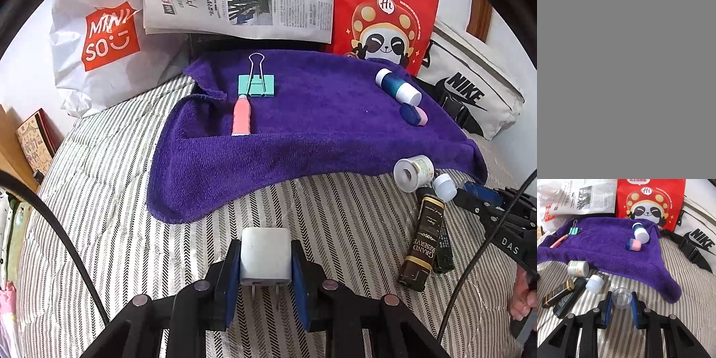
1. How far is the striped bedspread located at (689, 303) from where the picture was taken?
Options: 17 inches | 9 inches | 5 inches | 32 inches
5 inches
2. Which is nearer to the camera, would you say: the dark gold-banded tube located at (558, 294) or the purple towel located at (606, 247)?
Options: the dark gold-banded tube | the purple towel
the dark gold-banded tube
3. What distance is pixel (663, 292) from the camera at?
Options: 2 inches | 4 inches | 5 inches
5 inches
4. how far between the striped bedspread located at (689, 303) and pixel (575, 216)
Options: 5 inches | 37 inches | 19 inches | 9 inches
19 inches
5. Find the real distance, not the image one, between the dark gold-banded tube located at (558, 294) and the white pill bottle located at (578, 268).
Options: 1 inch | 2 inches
2 inches
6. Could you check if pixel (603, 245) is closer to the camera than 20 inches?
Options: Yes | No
Yes
